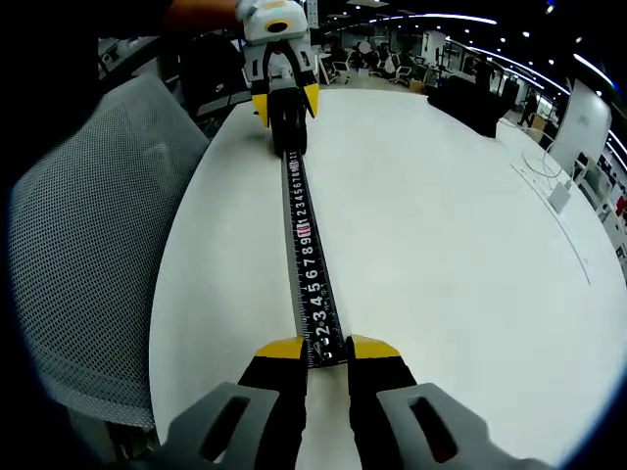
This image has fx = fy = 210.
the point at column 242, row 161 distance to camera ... 26 centimeters.
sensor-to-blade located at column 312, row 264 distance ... 15 centimeters.
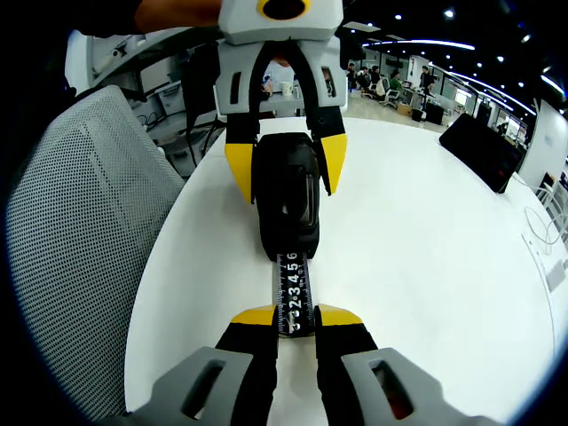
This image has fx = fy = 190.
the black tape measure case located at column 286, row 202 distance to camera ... 12 centimeters.
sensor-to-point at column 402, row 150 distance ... 31 centimeters.
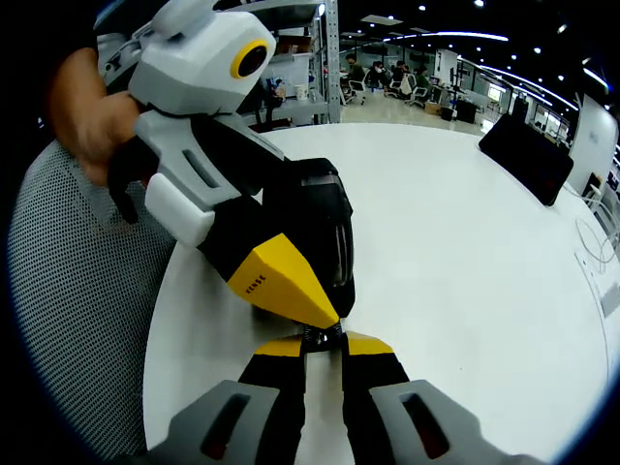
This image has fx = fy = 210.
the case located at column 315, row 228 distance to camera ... 9 centimeters.
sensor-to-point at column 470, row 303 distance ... 12 centimeters.
